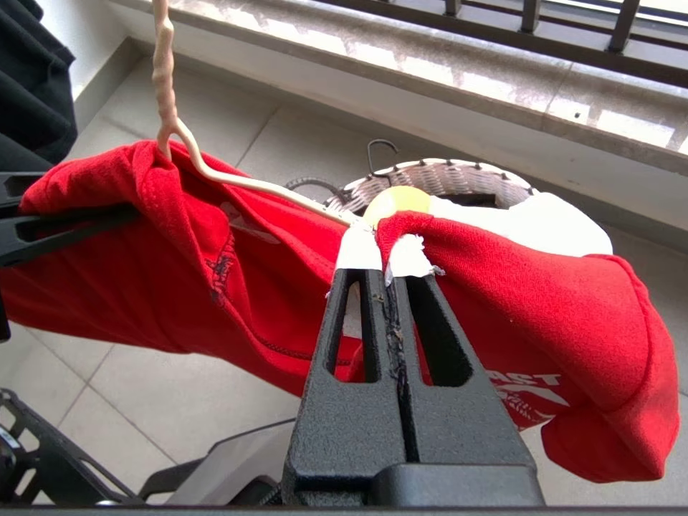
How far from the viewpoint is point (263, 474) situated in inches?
26.12

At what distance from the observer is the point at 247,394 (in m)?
0.984

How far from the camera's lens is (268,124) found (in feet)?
4.051

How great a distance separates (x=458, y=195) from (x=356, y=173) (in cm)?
43.1

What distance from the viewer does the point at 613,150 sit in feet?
2.283

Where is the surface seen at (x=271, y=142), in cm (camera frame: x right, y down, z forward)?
(-18.8, -29.9, 120.7)

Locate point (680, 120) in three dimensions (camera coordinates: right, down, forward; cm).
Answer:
(47.6, -19.5, 65.3)

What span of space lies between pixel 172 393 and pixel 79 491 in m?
0.554

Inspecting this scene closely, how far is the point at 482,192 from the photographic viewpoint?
0.685 meters

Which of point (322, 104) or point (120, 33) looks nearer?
point (322, 104)

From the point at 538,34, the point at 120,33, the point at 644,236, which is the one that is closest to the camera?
the point at 538,34

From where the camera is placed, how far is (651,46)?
646 millimetres

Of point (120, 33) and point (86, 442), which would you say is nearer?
point (86, 442)

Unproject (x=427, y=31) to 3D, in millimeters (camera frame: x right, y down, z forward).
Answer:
(151, -410, 837)

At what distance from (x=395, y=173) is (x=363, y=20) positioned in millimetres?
388

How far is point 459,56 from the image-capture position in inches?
31.44

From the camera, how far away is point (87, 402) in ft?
3.585

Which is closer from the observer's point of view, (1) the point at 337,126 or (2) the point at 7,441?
(2) the point at 7,441

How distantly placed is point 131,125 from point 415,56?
96.1 centimetres

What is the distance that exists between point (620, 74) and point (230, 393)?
92.3cm

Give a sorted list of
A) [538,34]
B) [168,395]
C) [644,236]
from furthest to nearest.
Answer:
[168,395] → [644,236] → [538,34]

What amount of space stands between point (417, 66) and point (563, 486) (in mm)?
761

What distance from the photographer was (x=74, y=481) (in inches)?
19.67
